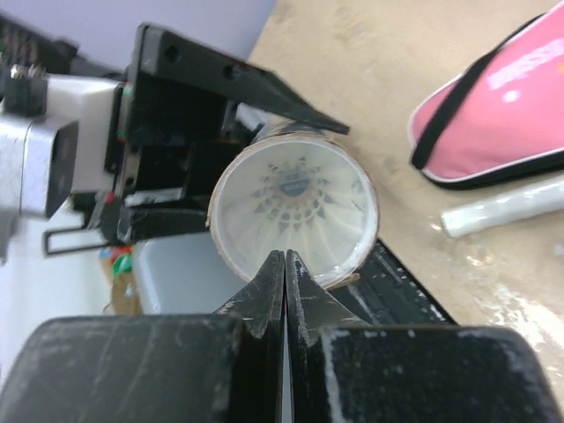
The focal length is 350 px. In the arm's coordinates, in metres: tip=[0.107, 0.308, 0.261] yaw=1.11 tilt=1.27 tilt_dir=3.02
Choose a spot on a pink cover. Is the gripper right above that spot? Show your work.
Pink cover: at (508, 122)
Going straight down, the gripper lands at: (318, 262)
Error right in the picture ~ 0.039 m
Error up in the picture ~ 0.130 m
Picture right, in the arm's axes = (cos(yaw), sin(yaw)) = (cos(1.11), sin(1.11)) = (0.445, 0.896)
Picture up, in the arm's axes = (-sin(yaw), cos(yaw)) = (-0.896, 0.445)
Move = error right * picture right + error up * picture up = 0.039 * (0.445, 0.896) + 0.130 * (-0.896, 0.445) = (-0.099, 0.093) m
New position = tip + move = (0.107, 0.308) + (-0.099, 0.093) = (0.008, 0.401) m
Length of the move = sqrt((-0.099)**2 + 0.093**2) = 0.136 m
Lined up (within 0.02 m)? 0.136 >= 0.02, so no
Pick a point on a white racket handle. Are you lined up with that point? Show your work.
White racket handle: at (538, 198)
Going straight down, the gripper lands at: (318, 262)
Error right in the picture ~ 0.048 m
Error up in the picture ~ 0.062 m
Picture right, in the arm's axes = (cos(yaw), sin(yaw)) = (cos(1.11), sin(1.11)) = (0.445, 0.896)
Picture up, in the arm's axes = (-sin(yaw), cos(yaw)) = (-0.896, 0.445)
Move = error right * picture right + error up * picture up = 0.048 * (0.445, 0.896) + 0.062 * (-0.896, 0.445) = (-0.034, 0.071) m
New position = tip + move = (0.107, 0.308) + (-0.034, 0.071) = (0.073, 0.379) m
Length of the move = sqrt((-0.034)**2 + 0.071**2) = 0.079 m
Lined up (within 0.02 m)? 0.079 >= 0.02, so no
